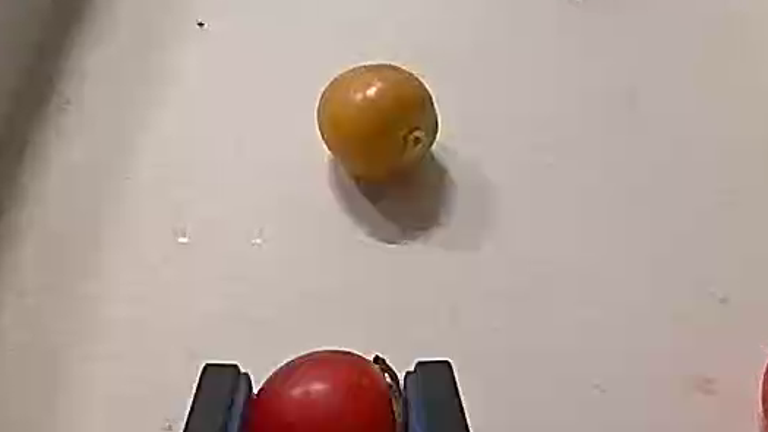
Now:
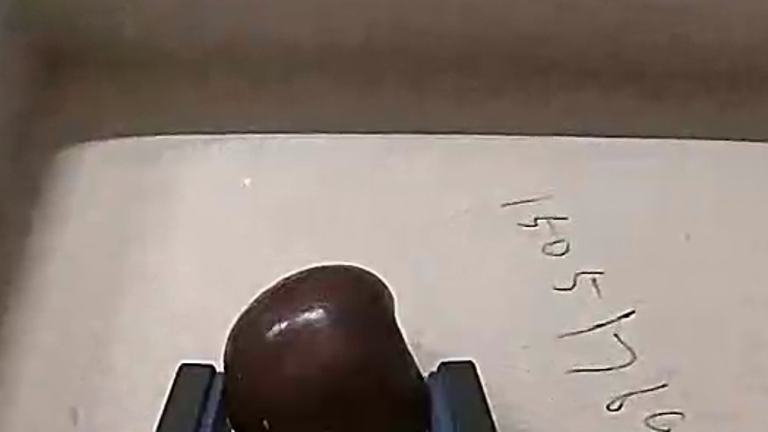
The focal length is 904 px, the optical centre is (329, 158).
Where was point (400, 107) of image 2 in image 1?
out of view
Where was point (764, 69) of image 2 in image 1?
out of view
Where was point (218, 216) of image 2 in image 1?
out of view
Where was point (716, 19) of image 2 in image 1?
out of view
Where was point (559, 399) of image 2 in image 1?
out of view
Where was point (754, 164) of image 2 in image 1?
out of view
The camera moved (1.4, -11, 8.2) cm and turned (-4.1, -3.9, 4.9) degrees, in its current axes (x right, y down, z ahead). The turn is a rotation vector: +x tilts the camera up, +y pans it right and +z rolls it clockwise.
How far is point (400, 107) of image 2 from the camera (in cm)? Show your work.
In image 1: out of view, so can't triangulate
Depth by eye ≈ 15.6 cm
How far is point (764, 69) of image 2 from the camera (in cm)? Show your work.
In image 1: out of view, so can't triangulate
Depth by eye ≈ 14.3 cm
